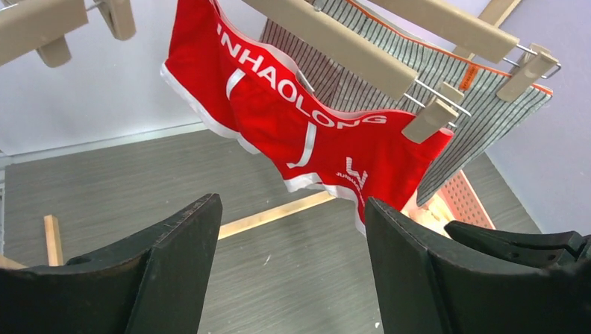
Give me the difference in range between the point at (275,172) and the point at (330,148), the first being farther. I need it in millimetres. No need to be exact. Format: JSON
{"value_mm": 385}
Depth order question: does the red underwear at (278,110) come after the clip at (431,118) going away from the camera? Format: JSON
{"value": true}
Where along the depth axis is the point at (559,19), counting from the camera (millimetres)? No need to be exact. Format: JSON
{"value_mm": 711}
